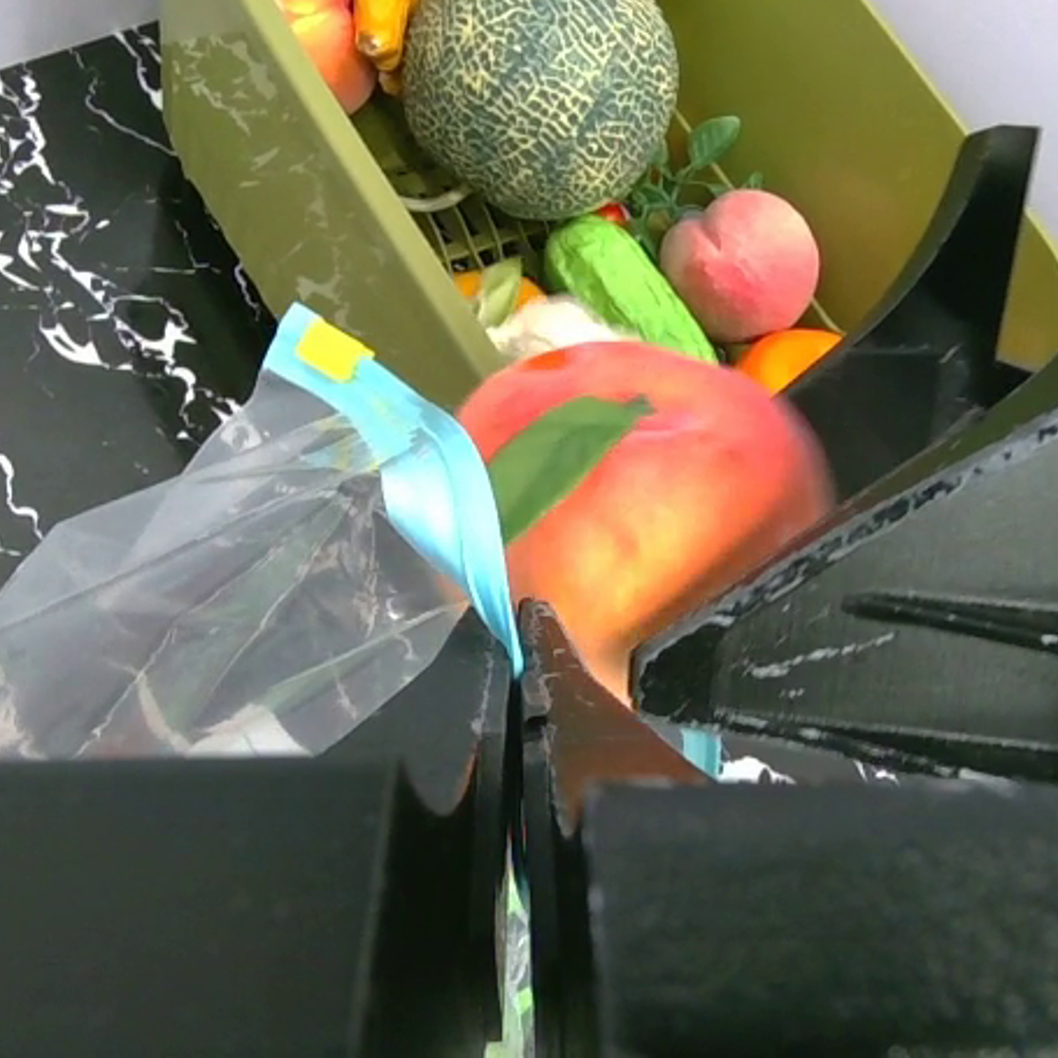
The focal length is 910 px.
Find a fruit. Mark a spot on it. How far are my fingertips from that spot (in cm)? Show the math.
Where the fingertips would meet: at (519, 626), depth ≈ 14.9 cm
Fruit: at (540, 63), depth ≈ 34.9 cm
Ahead = object depth - fingertip depth = 34.9 - 14.9 = 20.0 cm
Right of the fingertips ≈ 0.6 cm
Down from the fingertips ≈ -19.1 cm
Straight-line distance = √(ahead² + right² + down²) = √(20.0² + 0.6² + (-19.1)²) = 27.7 cm
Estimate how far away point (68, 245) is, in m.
0.39
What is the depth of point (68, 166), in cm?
40.5
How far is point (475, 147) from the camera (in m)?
0.37
